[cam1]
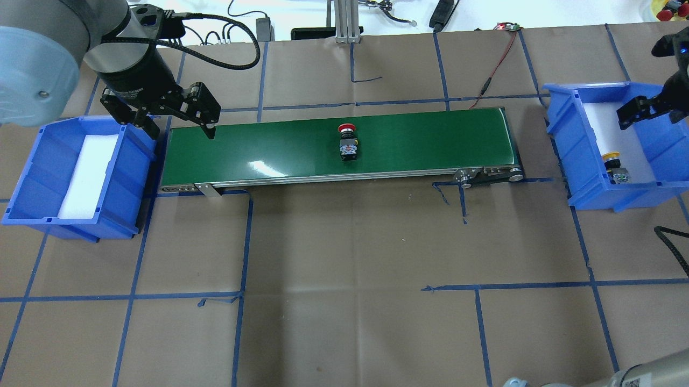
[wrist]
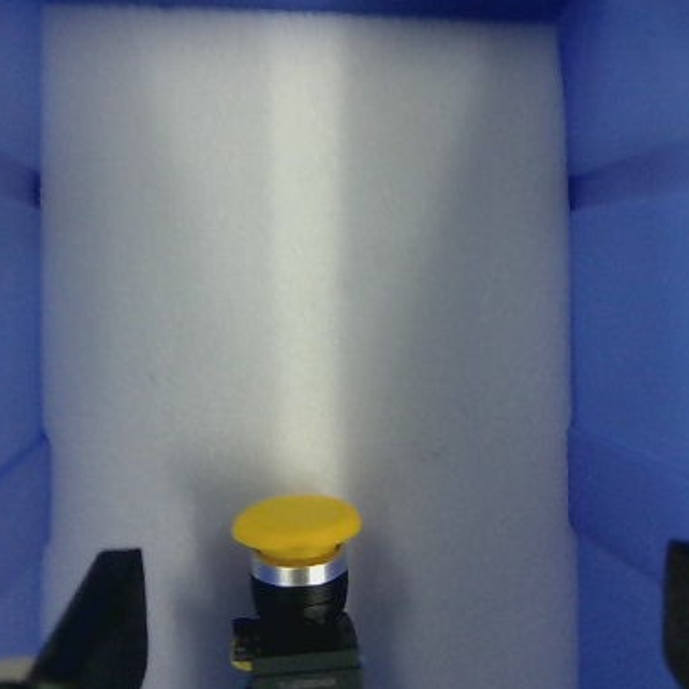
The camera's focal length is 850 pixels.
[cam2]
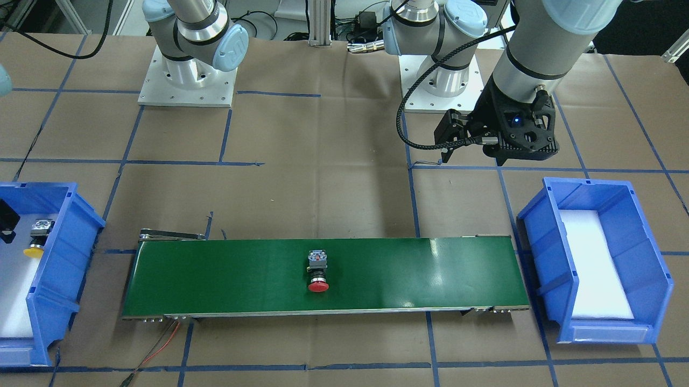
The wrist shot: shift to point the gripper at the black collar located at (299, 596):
left 2.4 cm; down 4.9 cm
